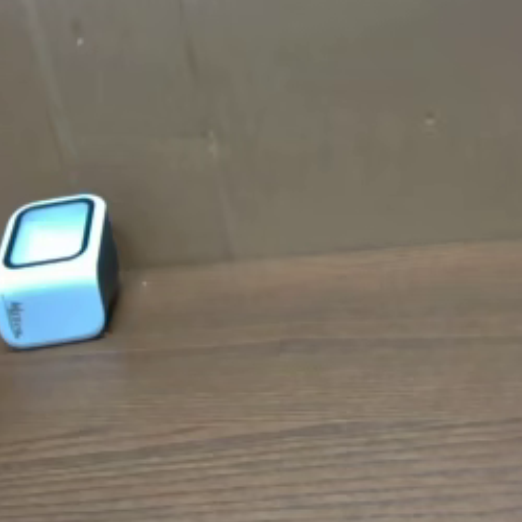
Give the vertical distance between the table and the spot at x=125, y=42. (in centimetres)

Approx. 21.5 cm

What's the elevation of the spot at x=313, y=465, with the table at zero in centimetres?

Approx. 0.0 cm

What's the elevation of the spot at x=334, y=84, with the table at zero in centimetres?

Approx. 15.6 cm

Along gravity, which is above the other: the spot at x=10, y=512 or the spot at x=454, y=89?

The spot at x=454, y=89

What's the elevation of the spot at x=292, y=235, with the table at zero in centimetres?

Approx. 2.1 cm

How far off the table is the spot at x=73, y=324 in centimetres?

Approx. 1.8 cm

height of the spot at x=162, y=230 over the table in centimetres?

Approx. 3.8 cm

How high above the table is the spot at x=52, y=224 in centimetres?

Approx. 8.2 cm

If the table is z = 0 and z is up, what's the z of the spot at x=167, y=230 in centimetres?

Approx. 3.7 cm

